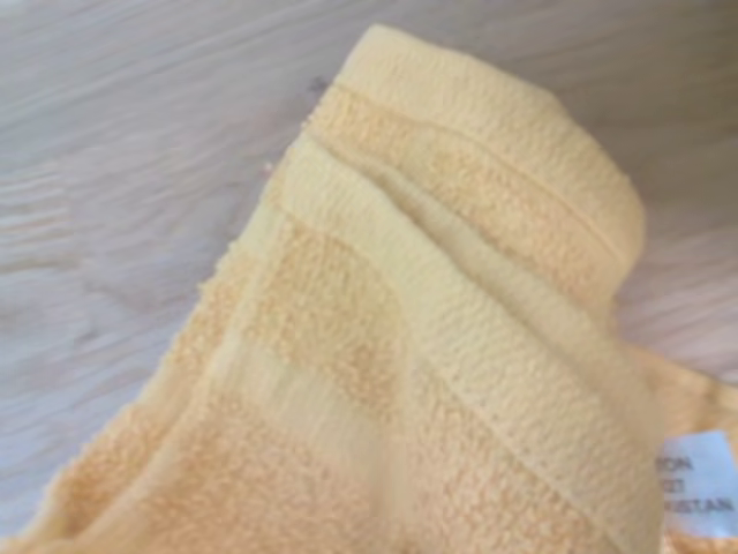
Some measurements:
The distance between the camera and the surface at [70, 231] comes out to 7.5 in.
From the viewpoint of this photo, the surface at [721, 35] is 7.4 in away.
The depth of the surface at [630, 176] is 7.2 in.
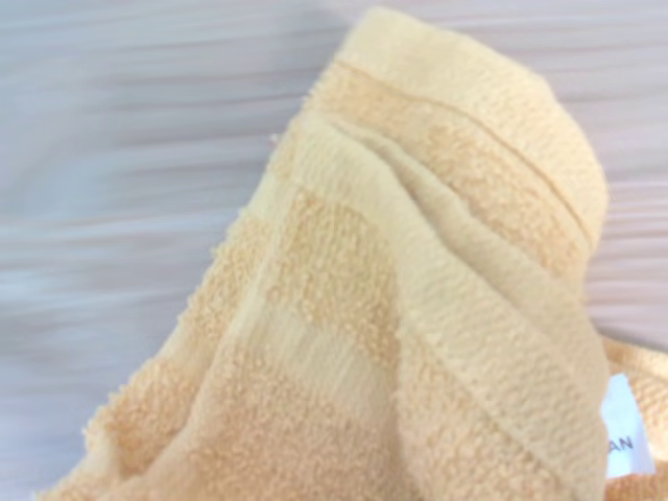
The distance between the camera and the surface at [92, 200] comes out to 7.0 in.
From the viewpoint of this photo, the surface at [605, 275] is 6.8 in away.
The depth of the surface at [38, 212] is 7.0 in.
